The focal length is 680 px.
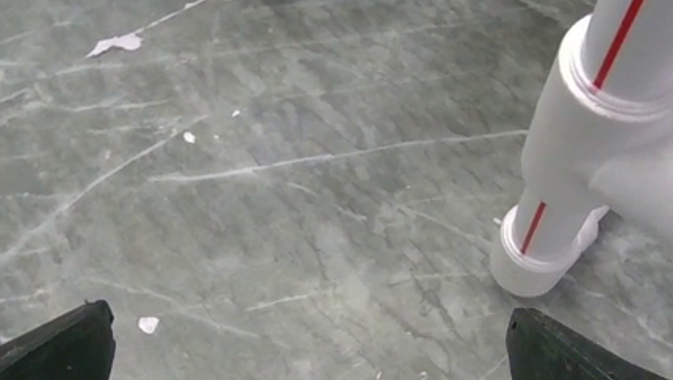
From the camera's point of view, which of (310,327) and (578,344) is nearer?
(578,344)

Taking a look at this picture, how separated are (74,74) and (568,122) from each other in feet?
1.038

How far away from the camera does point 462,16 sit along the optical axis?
399mm

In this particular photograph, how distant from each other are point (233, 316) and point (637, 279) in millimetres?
196

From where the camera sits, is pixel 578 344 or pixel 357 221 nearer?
pixel 578 344

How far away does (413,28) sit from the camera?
0.398 meters

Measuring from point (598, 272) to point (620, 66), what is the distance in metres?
0.193

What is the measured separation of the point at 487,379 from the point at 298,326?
9.3 cm

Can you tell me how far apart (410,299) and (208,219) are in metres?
0.113

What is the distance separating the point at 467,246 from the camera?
0.338m

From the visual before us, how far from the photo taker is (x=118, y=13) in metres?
0.422

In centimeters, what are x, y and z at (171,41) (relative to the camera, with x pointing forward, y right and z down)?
(40.9, -9.8, -8.8)

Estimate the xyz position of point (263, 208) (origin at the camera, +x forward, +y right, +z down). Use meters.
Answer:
(0.356, -0.038, 0.010)

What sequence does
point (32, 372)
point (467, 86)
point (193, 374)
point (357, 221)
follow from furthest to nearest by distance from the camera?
point (467, 86)
point (357, 221)
point (193, 374)
point (32, 372)

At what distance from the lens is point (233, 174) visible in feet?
1.202

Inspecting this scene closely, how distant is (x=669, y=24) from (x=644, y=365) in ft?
0.698

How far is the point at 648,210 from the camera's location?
182 mm

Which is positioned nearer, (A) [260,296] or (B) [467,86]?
(A) [260,296]

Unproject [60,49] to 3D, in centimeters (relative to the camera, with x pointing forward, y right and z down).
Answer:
(41.4, -16.7, -8.4)

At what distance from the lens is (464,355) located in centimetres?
31.4

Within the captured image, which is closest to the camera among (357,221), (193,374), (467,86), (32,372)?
(32,372)

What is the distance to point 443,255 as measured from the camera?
0.337 m

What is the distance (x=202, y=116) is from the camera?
38.4 cm
